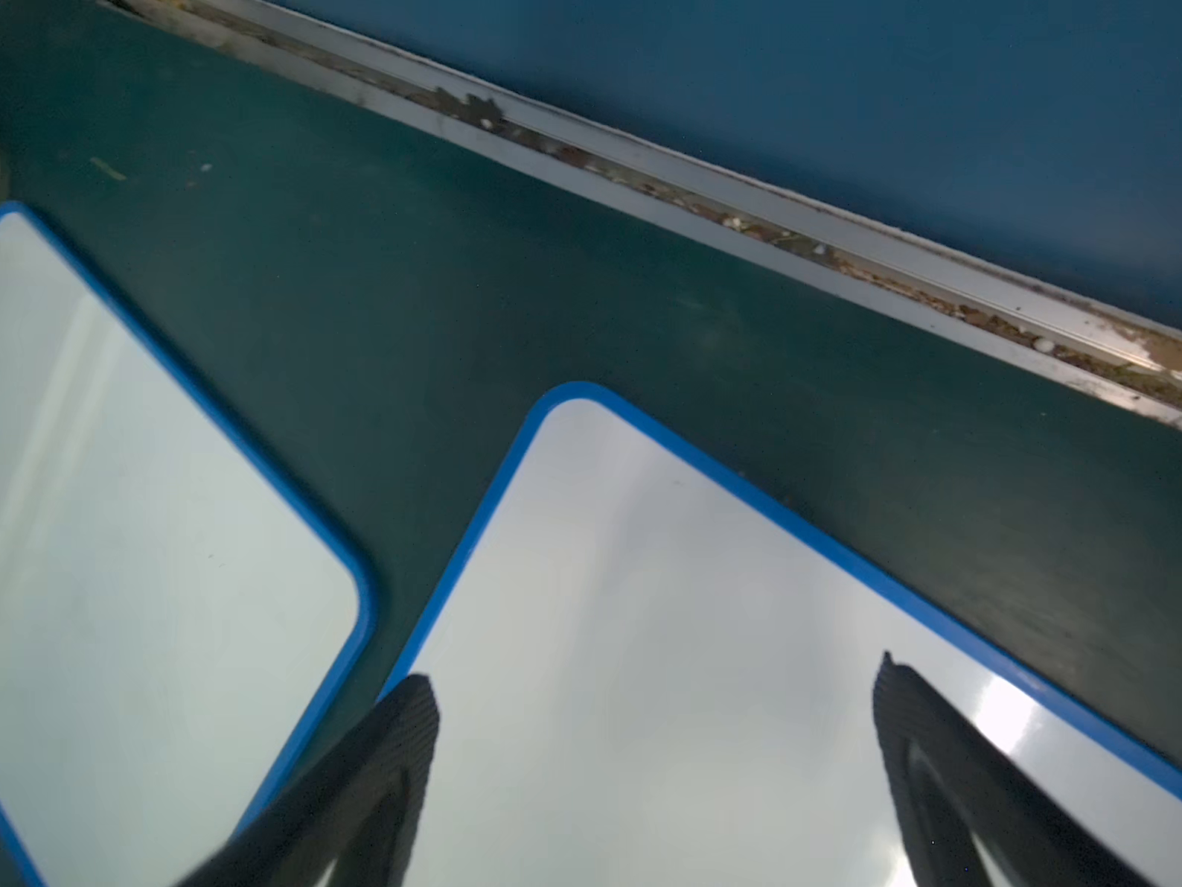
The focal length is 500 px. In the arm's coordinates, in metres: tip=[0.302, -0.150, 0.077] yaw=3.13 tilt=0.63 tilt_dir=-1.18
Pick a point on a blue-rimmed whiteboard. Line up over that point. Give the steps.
Blue-rimmed whiteboard: pixel (650, 640)
Where the gripper would land: (703, 617)
Error right in the picture: about -0.017 m
Error up in the picture: about -0.008 m
Picture right, in the arm's axes = (cos(yaw), sin(yaw)) = (cos(3.13), sin(3.13)) = (-1.000, 0.012)
Picture up, in the arm's axes = (-sin(yaw), cos(yaw)) = (-0.012, -1.000)
Move = error right * picture right + error up * picture up = -0.017 * (-1.000, 0.012) + (-0.008) * (-0.012, -1.000) = (0.017, 0.008) m
Goal = tip + move = (0.302, -0.150) + (0.017, 0.008) = (0.319, -0.142) m
Length of the move = sqrt(0.017^2 + 0.008^2) = 0.019 m
Lined up before moving (within 0.02 m)? 0.019 < 0.02, so yes
